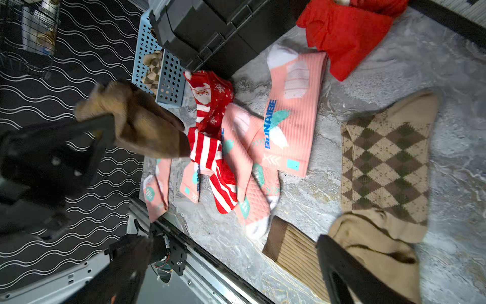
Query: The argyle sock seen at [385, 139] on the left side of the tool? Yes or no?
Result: No.
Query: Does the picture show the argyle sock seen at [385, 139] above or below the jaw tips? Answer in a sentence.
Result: In the picture, the argyle sock seen at [385, 139] is above the jaw tips.
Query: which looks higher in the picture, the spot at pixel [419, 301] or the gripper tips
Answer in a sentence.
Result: In the picture, the gripper tips appear higher than the spot at pixel [419, 301].
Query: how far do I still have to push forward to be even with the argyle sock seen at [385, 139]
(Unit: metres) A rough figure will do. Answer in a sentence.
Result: Projected onto the approach axis, the distance from the fingertips to the argyle sock seen at [385, 139] comes to 0.14m.
